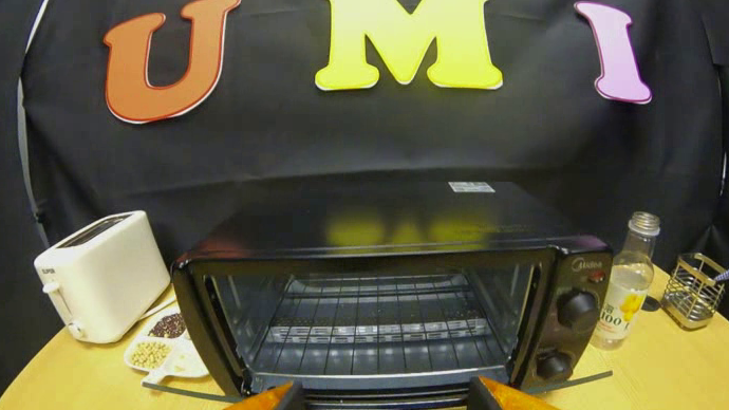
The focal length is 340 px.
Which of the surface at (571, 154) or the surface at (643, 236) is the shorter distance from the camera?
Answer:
surface at (643, 236)
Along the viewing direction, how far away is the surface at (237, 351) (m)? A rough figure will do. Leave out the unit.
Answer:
0.24
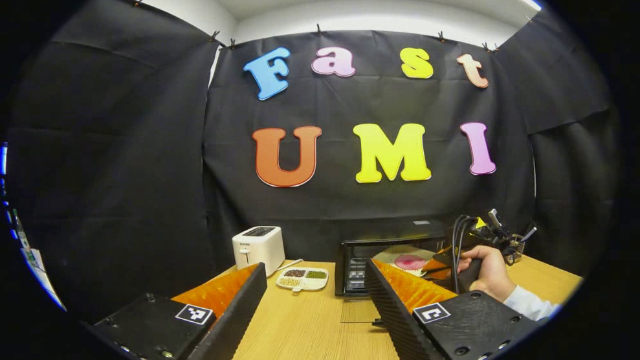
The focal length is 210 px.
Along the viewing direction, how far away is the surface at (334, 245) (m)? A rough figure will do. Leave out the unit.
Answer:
0.80
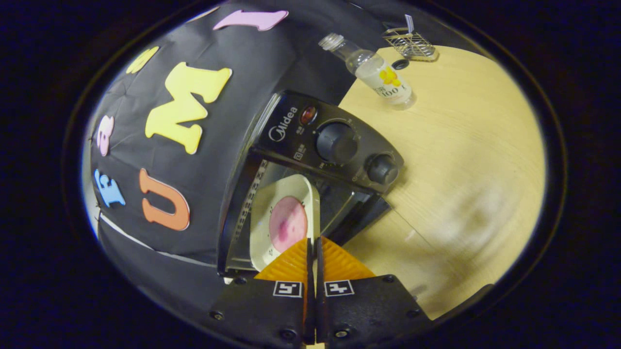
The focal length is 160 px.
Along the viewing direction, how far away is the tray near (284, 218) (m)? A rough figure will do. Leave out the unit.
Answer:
0.19
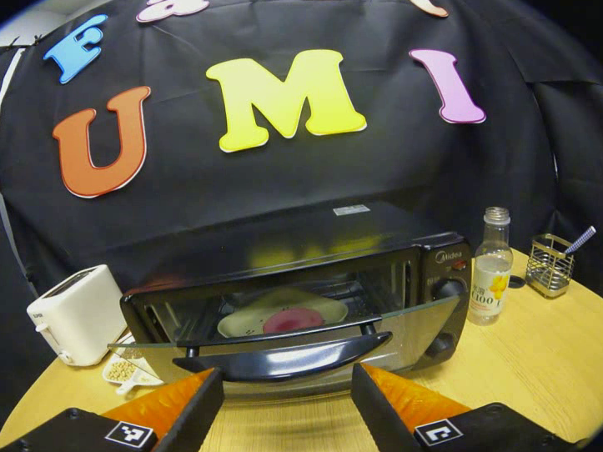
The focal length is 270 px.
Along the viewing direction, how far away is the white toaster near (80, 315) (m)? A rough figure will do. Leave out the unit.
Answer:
0.31
